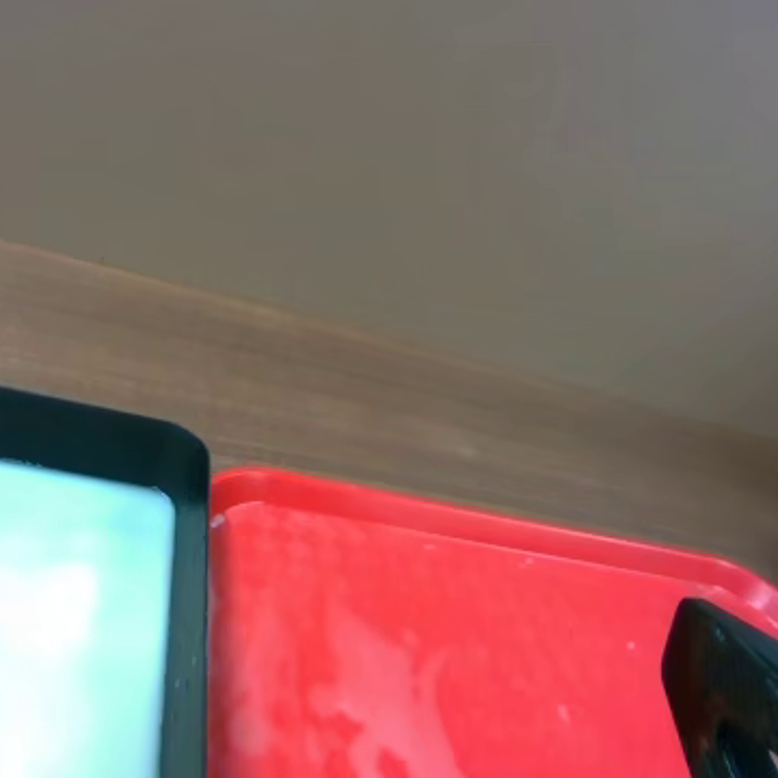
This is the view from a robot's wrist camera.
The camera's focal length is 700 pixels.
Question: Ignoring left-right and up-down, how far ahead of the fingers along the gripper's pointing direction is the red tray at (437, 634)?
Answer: about 7.5 in

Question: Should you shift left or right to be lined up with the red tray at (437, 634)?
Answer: right

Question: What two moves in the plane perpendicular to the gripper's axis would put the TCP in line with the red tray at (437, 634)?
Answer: right 2.4 in and down 7.5 in

